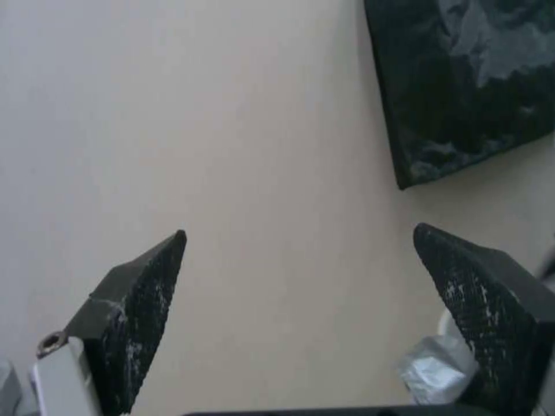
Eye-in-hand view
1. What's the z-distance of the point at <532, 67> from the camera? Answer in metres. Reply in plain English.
Along the camera's viewing axis, the point at <532, 67> is 0.400 m out.
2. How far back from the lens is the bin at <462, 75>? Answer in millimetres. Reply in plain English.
Seen from the camera, the bin at <462, 75> lies at a depth of 398 mm.
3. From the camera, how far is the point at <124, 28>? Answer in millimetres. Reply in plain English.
The point at <124, 28> appears at a camera distance of 442 mm.
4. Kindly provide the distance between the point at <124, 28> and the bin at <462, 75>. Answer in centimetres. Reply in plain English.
A straight line from the point at <124, 28> to the bin at <462, 75> would be 51.3 cm long.
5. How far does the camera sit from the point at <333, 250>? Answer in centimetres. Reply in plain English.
Seen from the camera, the point at <333, 250> lies at a depth of 50.0 cm.
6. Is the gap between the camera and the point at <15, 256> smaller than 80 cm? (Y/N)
Y.
